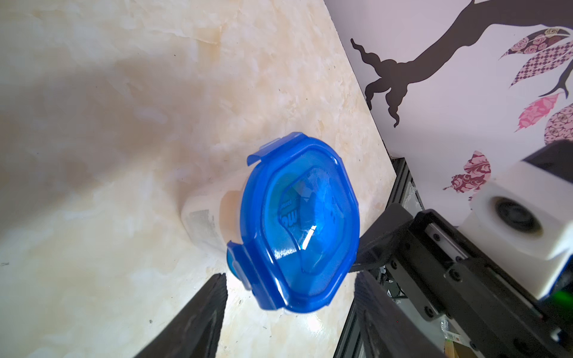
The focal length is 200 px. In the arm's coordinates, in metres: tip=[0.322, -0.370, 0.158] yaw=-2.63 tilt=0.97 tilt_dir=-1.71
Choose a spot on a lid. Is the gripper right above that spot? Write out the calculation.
Lid: pixel (293, 259)
Going straight down, the gripper lands at: (288, 285)
Offset right in the picture ≈ 0.002 m
Offset up in the picture ≈ 0.012 m
Picture right, in the arm's axes = (cos(yaw), sin(yaw)) = (cos(-2.63), sin(-2.63)) = (-0.872, -0.490)
Picture up, in the arm's axes = (-sin(yaw), cos(yaw)) = (0.490, -0.872)
Move = offset right × picture right + offset up × picture up = 0.002 × (-0.872, -0.490) + 0.012 × (0.490, -0.872) = (0.004, -0.011) m
Target = tip + move = (0.322, -0.370) + (0.004, -0.011) = (0.326, -0.381) m
Distance to move = √(0.004² + (-0.011)²) = 0.012 m
Lined up (within 0.02 m)? 0.012 < 0.02, so yes
